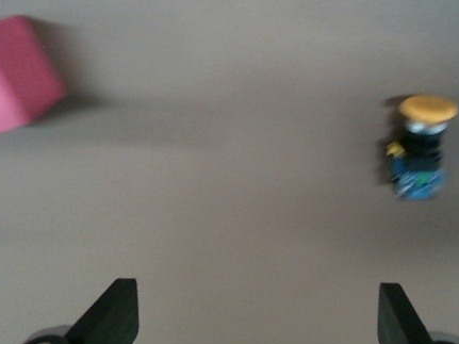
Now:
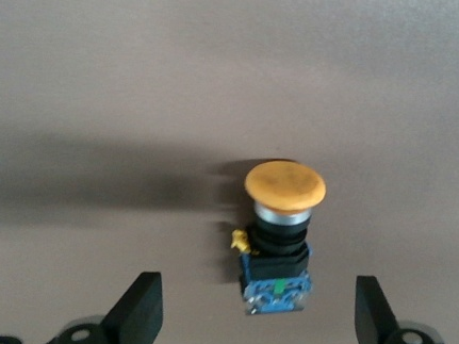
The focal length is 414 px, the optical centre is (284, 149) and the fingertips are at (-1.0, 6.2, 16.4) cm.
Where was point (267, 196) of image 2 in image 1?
[418, 114]
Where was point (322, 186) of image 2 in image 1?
[454, 108]
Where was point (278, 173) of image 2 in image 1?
[422, 101]
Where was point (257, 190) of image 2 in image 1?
[411, 110]
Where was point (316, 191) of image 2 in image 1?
[450, 110]
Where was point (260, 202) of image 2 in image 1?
[413, 118]
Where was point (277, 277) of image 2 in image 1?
[419, 174]
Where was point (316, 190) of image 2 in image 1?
[450, 110]
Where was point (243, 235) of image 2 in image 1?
[397, 145]
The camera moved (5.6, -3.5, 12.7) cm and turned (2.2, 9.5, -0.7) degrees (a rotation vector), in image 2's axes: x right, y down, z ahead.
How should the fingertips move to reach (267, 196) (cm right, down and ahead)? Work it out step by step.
Match in image 1: (418, 114)
Lens distortion: small
Corrected for the turn = (418, 114) rotated by (-2.2, -9.5, 0.7) degrees = (345, 132)
Disparity in x = 345 - 267 = 78 px
Pixels from centre = 345 - 284 = 61 px
Depth = (focal length × move right - pixels from centre × move ahead) / disparity = (414 × 5.6 - 61 × 12.7) / 78 = (2318.4 - 774.7) / 78 = 1543.7 / 78 = 19.8 cm
Right of the camera = (x - centre x) × depth / focal length = (267 - 284) × 19.8 / 414 = -0.8 cm
Down from the camera = (y - centre y) × depth / focal length = (196 - 149) × 19.8 / 414 = 2.2 cm
From the fingertips = (right, down, depth) - fingertips = (-0.8, 2.2, 19.8) - (-1.0, 6.2, 16.4) = (0.2, -4.0, 3.4) cm
Between the fingers? no
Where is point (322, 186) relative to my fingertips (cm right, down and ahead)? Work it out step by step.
Match in image 1: (454, 108)
Lens distortion: small
Corrected for the turn = (454, 108) rotated by (-2.2, -9.5, 0.7) degrees = (378, 127)
Disparity in y = 127 - 186 = -59 px
Pixels from centre = 127 - 149 = -22 px
Depth = (focal length × move down - pixels from centre × move ahead) / disparity = (414 × (-3.5) - (-22) × 12.7) / (-59) = (-1449 - (-279.4)) / (-59) = -1169.6 / (-59) = 19.8 cm
Right of the camera = (x - centre x) × depth / focal length = (322 - 284) × 19.8 / 414 = 1.8 cm
Down from the camera = (y - centre y) × depth / focal length = (186 - 149) × 19.8 / 414 = 1.8 cm
From the fingertips = (right, down, depth) - fingertips = (1.8, 1.8, 19.8) - (-1.0, 6.2, 16.4) = (2.8, -4.4, 3.4) cm
Between the fingers? no
